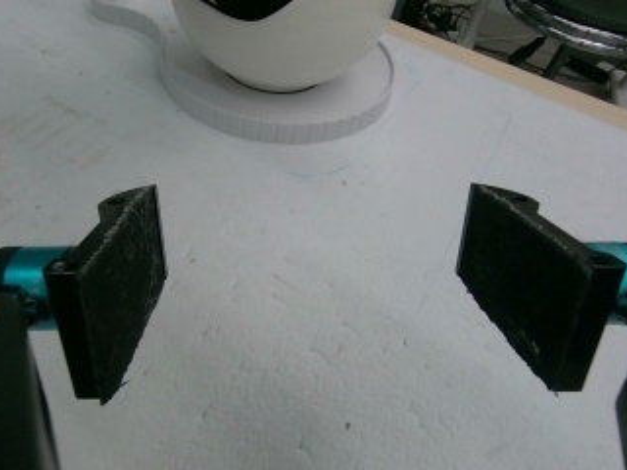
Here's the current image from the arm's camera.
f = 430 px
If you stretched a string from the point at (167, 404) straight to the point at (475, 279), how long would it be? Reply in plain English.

The vector from the point at (167, 404) to the point at (475, 279) has a length of 119mm.

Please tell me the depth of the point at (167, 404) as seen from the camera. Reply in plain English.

In camera coordinates, the point at (167, 404) has a depth of 157mm.

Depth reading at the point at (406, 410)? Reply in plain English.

From where the picture was taken, the point at (406, 410) is about 172mm away.

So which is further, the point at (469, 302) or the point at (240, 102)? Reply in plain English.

Looking at the point at (469, 302) and the point at (240, 102), the one further back is the point at (240, 102).

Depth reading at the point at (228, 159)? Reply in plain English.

From the lens, the point at (228, 159) is about 246mm away.

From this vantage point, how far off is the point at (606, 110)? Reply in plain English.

From where the picture was taken, the point at (606, 110) is about 365mm away.

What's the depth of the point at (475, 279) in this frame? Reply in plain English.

The depth of the point at (475, 279) is 113mm.

